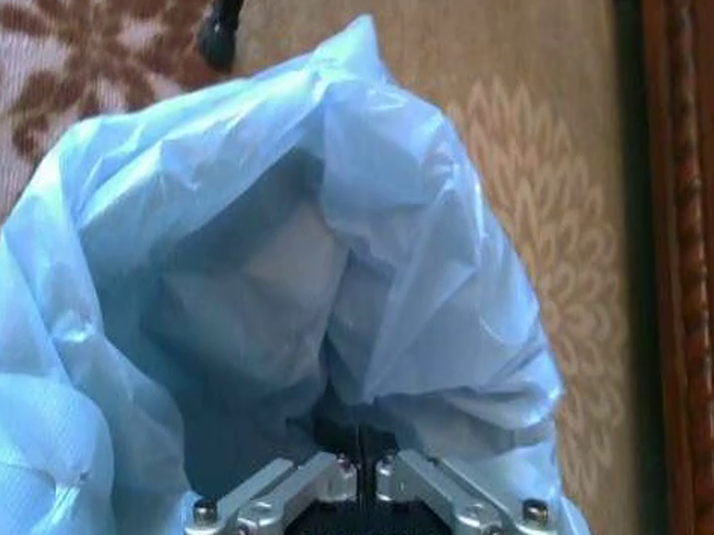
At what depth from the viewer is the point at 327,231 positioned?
19.0cm

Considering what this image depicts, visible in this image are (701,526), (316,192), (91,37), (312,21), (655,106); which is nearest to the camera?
(316,192)

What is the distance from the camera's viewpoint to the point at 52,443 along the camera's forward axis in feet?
0.368

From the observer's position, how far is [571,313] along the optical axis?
2.189 feet

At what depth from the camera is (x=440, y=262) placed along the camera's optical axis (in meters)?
0.184

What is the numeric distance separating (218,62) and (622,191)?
2.017ft

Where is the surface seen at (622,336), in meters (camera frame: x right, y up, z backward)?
(0.377, -0.074, -0.725)

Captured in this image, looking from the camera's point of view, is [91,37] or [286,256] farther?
[91,37]

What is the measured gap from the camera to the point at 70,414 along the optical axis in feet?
0.379

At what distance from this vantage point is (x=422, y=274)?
186 mm

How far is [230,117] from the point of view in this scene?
0.482 feet

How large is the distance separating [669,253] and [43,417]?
0.702 meters

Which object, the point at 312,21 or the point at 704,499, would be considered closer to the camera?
the point at 312,21

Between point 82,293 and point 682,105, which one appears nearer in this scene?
point 82,293

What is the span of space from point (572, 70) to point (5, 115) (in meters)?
0.686

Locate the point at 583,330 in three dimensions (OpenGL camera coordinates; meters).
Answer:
(0.302, -0.064, -0.678)

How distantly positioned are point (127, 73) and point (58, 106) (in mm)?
54

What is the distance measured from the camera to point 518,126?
2.110ft

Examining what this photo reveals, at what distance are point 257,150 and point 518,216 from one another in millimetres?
528

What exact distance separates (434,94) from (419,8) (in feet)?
0.246

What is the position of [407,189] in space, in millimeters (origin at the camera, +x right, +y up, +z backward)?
(17, 20, -173)

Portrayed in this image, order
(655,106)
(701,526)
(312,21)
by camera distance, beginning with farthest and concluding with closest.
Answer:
(655,106) → (701,526) → (312,21)

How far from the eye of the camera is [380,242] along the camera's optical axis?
187 millimetres
